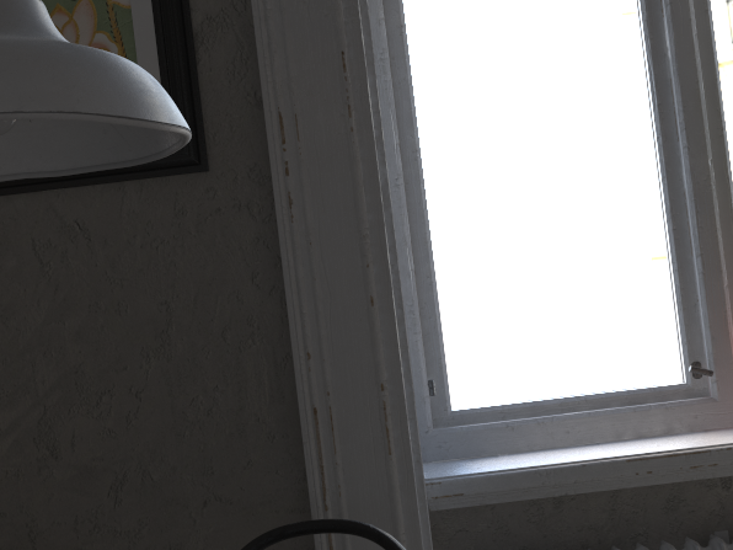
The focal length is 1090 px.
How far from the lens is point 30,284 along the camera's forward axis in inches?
79.0

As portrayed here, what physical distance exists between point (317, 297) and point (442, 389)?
1.74ft

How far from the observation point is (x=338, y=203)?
1.97m

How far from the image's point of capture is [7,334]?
201 cm

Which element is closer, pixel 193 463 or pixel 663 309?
pixel 193 463

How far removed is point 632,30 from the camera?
595 cm

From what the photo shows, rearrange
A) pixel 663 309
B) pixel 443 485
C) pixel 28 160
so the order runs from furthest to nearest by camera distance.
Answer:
1. pixel 663 309
2. pixel 443 485
3. pixel 28 160

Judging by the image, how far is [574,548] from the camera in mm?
2190

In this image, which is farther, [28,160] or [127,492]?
[127,492]

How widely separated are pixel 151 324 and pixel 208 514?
36 centimetres

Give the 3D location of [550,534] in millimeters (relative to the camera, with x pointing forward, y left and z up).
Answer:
(2191, -371, -524)

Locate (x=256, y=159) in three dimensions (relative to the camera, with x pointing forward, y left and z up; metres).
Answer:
(2.00, 0.20, 0.21)

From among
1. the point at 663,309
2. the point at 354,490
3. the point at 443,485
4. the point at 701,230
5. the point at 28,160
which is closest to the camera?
the point at 28,160

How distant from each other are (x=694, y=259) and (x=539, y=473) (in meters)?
0.61

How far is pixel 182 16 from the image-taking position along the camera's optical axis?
78.7 inches

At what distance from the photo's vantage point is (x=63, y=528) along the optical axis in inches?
78.6

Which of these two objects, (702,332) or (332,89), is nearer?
(332,89)

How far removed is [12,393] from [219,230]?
0.48 meters

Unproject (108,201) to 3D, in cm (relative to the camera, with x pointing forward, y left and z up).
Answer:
(201, 47, 14)

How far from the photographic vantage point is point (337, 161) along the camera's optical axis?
6.46 feet

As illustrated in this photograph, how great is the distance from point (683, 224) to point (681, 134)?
0.64ft

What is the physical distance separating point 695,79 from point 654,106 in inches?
4.0

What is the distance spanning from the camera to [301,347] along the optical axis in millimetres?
1960
